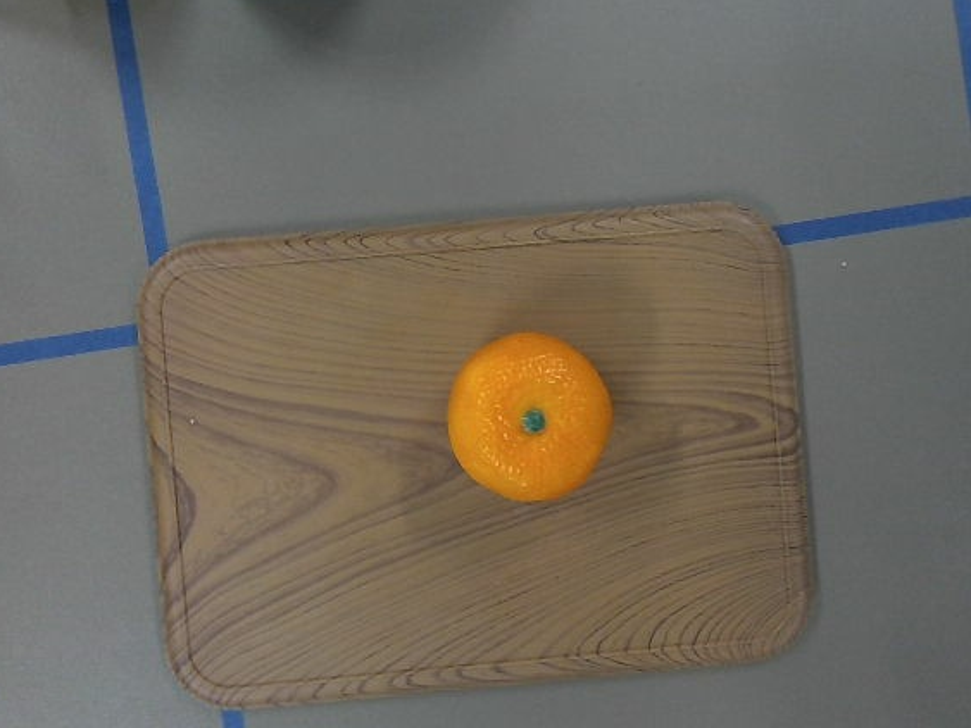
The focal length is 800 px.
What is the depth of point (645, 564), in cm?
37.6
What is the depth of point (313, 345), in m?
0.369
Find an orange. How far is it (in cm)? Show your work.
Position in the image: (528, 407)
Endpoints: (492, 489), (565, 343)
Apparent size = √((565 − 492)² + (489 − 343)²) = 163 px
Real size ≈ 6.7 cm
Distance from the camera = focal length × real size / apparent size = 800 × 6.7 / 163 = 32.9 cm
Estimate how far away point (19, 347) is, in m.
0.376
